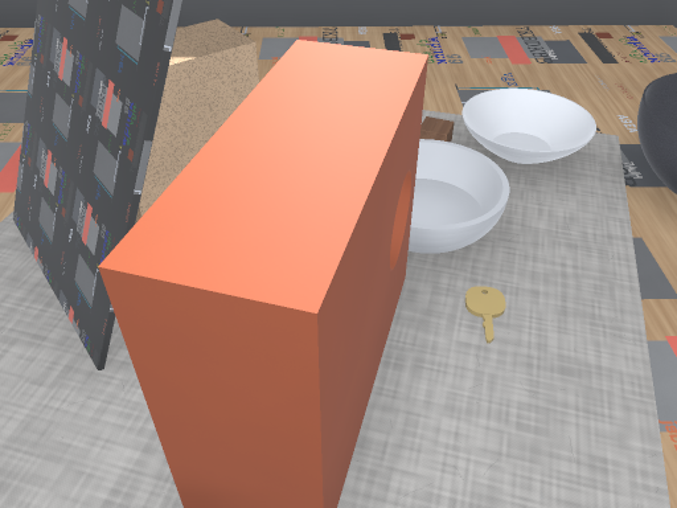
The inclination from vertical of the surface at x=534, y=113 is 47 deg.
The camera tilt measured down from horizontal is 41 deg.
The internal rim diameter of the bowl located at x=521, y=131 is 10.5 cm.
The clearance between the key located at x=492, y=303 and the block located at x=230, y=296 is 4.0 cm.
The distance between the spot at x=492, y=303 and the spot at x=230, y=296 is 24.1 cm.
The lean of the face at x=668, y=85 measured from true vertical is 6 deg.
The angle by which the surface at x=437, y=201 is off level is 0 deg.
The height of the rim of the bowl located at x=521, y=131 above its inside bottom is 2.8 cm.
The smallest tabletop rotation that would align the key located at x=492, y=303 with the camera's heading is 7 deg.
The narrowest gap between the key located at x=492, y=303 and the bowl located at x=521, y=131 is 13.1 cm.
